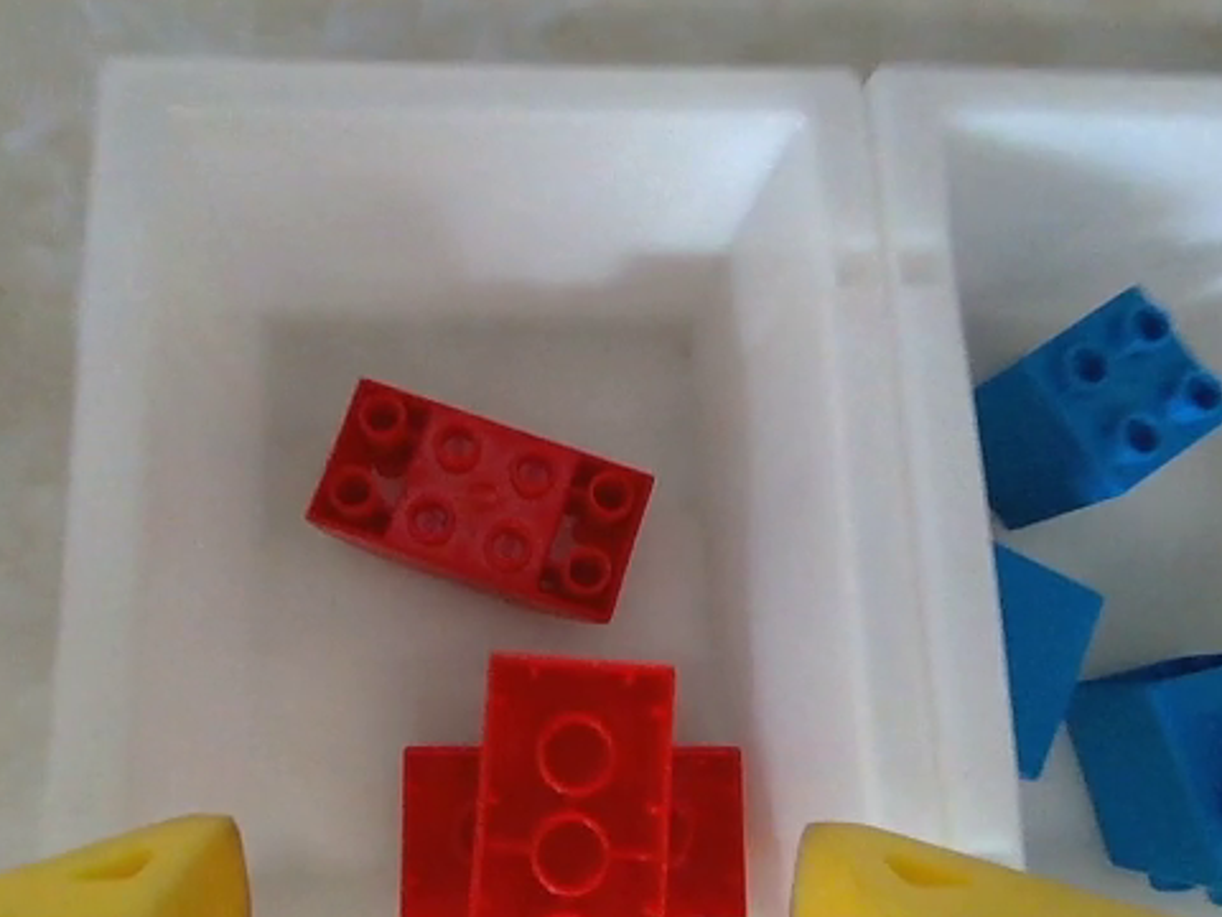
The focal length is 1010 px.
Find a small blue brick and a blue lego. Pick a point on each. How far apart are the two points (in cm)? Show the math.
Small blue brick: at (1047, 610), depth ~ 18.7 cm
Blue lego: at (1108, 396), depth ~ 19.0 cm
Offset across the image ~ 4.3 cm
Depth offset = 19.0 - 18.7 = 0.3 cm
Total distance = sqrt(offset across the image**2 + depth offset**2) = sqrt(4.3**2 + 0.3**2) = 4.3 cm
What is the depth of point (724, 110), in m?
0.157
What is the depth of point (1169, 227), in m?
0.192
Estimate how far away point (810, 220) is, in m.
0.157
